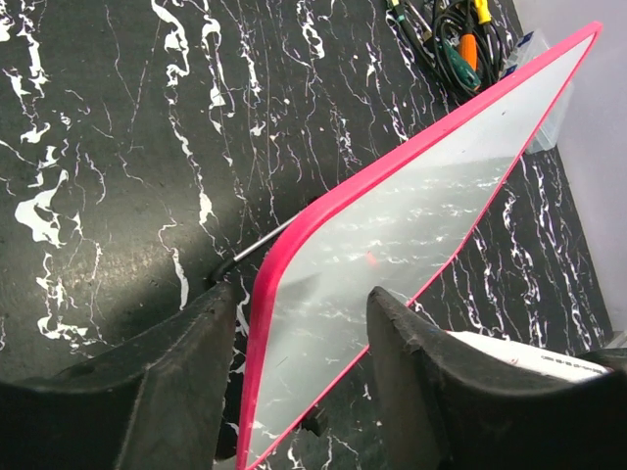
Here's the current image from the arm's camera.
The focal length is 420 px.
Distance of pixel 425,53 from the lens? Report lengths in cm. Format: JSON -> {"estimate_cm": 60.0}
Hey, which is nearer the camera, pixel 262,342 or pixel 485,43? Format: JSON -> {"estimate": "pixel 262,342"}
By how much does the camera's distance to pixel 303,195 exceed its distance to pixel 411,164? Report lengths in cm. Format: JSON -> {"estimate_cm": 26.9}
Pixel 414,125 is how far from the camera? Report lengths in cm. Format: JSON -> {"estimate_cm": 56.5}
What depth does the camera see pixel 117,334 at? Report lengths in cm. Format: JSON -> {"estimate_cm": 30.8}
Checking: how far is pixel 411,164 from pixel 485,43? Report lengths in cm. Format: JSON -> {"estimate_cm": 64.7}
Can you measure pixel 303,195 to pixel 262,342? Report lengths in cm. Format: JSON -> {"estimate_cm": 28.5}
